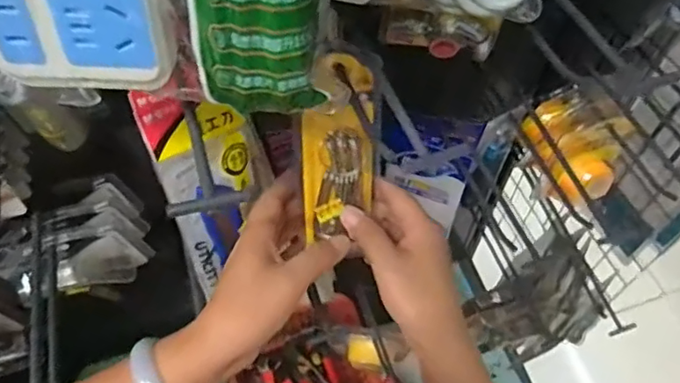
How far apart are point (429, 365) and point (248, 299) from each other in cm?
13.4

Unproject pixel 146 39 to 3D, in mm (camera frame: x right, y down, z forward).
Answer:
(-74, -58, 216)

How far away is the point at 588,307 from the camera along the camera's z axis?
835mm

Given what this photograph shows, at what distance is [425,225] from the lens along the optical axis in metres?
0.410

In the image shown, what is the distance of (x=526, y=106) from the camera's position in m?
0.664

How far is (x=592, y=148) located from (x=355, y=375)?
676mm

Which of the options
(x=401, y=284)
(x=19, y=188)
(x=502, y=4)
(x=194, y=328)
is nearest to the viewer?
(x=502, y=4)

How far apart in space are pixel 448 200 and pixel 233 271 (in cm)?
40.8

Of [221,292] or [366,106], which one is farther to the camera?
[366,106]

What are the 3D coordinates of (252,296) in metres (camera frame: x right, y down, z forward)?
(-0.055, 0.066, 0.355)

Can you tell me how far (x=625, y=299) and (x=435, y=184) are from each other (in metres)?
0.969

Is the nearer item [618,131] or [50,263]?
[50,263]

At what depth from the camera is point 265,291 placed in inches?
14.00

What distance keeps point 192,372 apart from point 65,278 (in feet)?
0.914

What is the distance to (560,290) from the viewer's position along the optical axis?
0.871 m

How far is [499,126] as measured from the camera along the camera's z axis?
2.175 ft

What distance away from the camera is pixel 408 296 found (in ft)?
1.305

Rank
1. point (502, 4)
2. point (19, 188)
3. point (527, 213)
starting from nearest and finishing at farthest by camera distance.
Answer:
point (502, 4)
point (19, 188)
point (527, 213)

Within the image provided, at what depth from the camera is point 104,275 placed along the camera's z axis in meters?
0.576

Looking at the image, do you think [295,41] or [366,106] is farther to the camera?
[366,106]

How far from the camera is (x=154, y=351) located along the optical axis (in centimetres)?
34.3

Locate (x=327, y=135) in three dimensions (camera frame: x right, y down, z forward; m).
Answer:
(-0.009, -0.039, 0.399)

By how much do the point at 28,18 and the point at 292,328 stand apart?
3.400 ft
